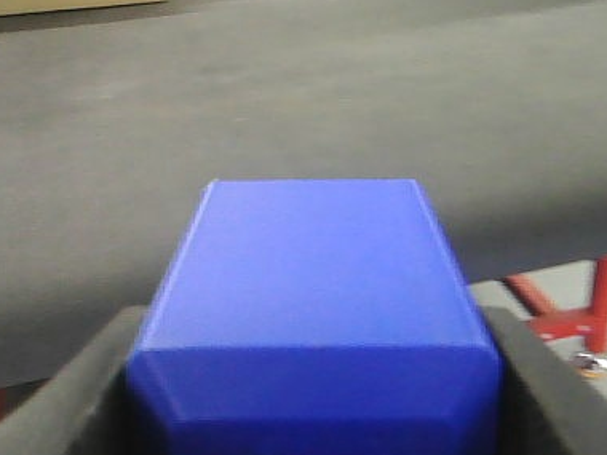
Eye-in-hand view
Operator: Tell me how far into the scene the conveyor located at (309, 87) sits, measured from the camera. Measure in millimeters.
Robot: 983
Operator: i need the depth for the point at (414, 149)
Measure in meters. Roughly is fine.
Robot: 0.80
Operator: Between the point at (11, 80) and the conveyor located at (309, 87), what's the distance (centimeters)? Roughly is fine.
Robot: 42
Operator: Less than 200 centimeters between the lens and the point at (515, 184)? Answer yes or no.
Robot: Yes
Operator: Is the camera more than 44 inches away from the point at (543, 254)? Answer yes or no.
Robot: No
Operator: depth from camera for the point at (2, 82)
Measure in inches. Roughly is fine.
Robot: 42
